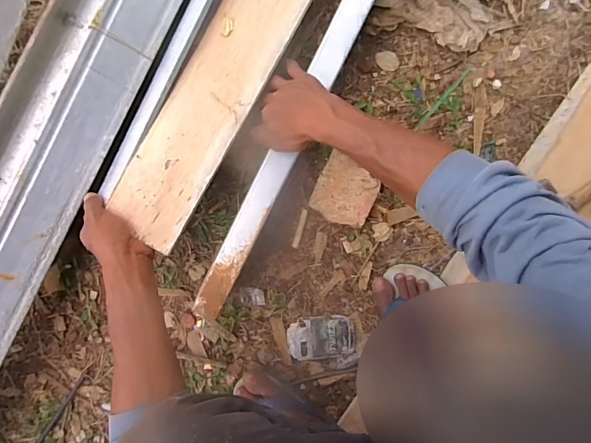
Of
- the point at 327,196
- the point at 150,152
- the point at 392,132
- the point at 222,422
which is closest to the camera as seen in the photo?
the point at 222,422

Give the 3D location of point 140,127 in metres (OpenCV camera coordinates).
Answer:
(-0.197, -0.118, 0.501)

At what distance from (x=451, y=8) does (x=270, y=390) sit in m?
0.626

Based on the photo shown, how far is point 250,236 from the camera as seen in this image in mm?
503

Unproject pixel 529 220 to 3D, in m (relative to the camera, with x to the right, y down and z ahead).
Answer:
(0.184, 0.000, 0.300)

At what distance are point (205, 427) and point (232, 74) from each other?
0.402m

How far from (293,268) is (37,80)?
17.02 inches

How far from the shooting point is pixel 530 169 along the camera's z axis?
55.1cm

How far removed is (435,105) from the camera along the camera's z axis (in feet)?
1.905

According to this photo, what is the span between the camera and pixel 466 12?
1.835 feet

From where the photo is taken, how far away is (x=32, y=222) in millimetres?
484

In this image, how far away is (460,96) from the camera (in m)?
0.577

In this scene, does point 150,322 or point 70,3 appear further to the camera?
point 70,3

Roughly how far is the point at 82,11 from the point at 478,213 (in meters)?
0.551

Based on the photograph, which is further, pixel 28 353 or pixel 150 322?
pixel 28 353

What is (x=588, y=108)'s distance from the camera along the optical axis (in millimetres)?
533

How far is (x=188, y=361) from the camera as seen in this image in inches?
23.58

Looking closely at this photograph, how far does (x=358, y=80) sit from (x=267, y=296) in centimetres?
35.6

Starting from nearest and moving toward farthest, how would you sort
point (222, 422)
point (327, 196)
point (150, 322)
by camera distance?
point (222, 422) → point (150, 322) → point (327, 196)

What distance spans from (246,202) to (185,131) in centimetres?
11.5

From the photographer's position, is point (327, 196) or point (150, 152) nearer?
point (150, 152)

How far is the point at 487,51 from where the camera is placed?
0.571 m

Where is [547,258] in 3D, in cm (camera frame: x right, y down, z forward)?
(18.6, 2.8, 28.1)
